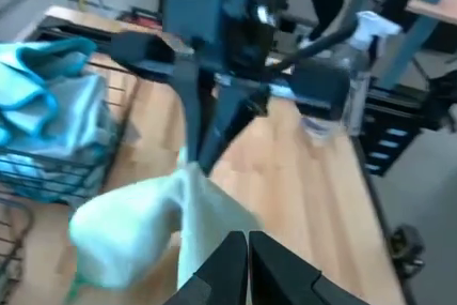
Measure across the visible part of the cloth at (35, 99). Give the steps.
Actual size ~ 20.8 cm
Edges: (16, 192), (47, 43)
Apparent size = sqrt((47 - 16)**2 + (192 - 43)**2) = 152 px
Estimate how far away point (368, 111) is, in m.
0.876
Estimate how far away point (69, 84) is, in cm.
48.2
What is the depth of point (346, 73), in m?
0.228
